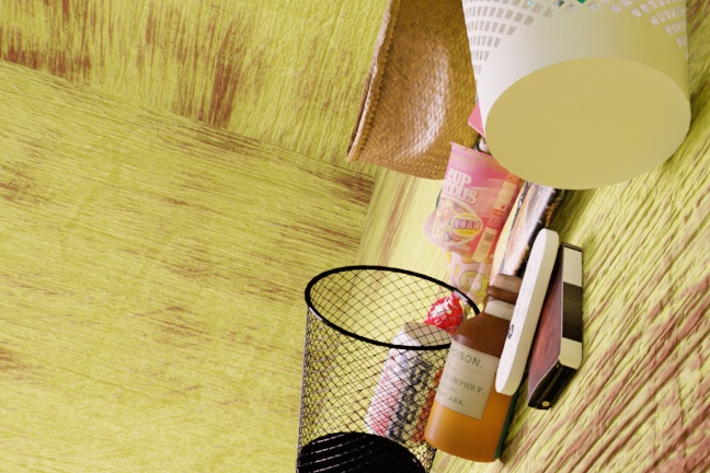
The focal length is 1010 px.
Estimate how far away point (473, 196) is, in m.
1.01
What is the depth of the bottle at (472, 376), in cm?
86.5
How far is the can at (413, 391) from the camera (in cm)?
118.9
